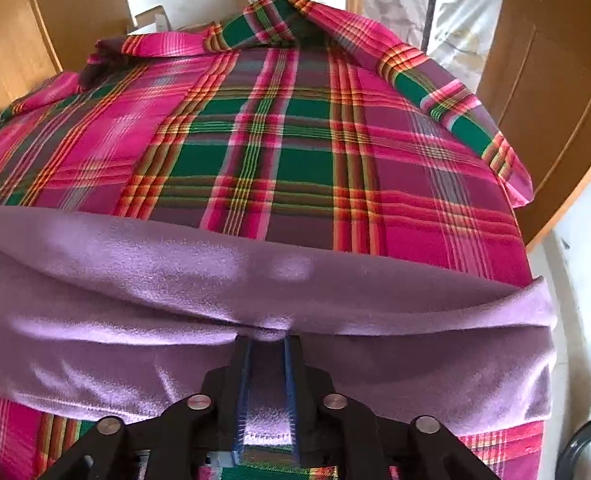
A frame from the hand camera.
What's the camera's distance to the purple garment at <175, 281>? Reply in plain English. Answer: 13.4 cm or so.
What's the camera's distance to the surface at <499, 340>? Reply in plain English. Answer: 12.4 cm or so.
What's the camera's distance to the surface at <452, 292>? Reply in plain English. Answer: 13.5 cm or so.
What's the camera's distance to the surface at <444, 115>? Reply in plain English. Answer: 23.7 cm or so.
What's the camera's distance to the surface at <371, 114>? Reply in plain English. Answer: 24.0 cm or so.
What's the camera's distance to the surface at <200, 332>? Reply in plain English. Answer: 12.5 cm or so.
